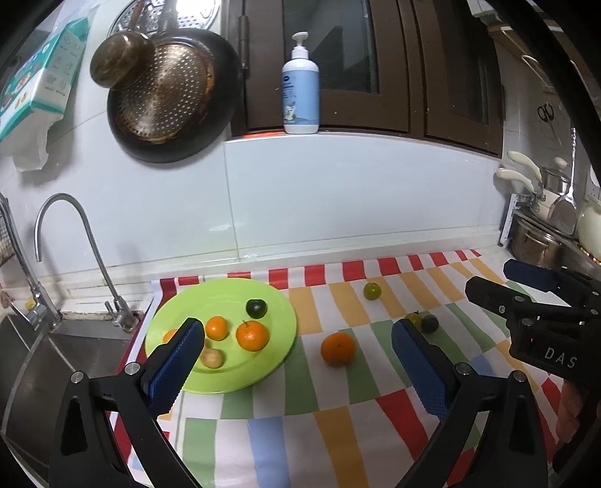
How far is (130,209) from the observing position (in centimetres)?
32.2

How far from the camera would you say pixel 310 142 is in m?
0.33

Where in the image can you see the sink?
(68, 353)

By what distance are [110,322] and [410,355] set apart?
0.48 meters

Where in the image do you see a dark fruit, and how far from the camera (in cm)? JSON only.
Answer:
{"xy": [256, 308], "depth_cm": 31.4}

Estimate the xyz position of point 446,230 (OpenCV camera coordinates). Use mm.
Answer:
(346, -57, 454)

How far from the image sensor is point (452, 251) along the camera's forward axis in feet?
1.50

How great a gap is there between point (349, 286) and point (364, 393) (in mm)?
204

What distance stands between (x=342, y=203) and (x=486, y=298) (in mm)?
306

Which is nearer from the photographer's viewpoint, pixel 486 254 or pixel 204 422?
pixel 204 422

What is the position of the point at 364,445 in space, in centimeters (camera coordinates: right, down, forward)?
(6.5, 18.2, 15.8)

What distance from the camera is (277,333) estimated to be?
0.29 meters

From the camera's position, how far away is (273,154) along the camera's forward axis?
1.081ft

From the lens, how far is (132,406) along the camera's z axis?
45 mm

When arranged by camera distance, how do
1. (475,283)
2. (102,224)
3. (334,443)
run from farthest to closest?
(102,224) → (334,443) → (475,283)

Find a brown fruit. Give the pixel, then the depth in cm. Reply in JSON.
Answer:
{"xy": [212, 357], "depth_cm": 23.7}

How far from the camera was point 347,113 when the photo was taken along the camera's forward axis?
0.37 m

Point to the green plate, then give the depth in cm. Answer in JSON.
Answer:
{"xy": [278, 338], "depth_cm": 27.7}

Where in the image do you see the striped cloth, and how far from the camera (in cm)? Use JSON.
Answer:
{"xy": [338, 420], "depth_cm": 18.7}

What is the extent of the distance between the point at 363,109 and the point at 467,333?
0.43 m

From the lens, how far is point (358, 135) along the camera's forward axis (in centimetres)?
33.9
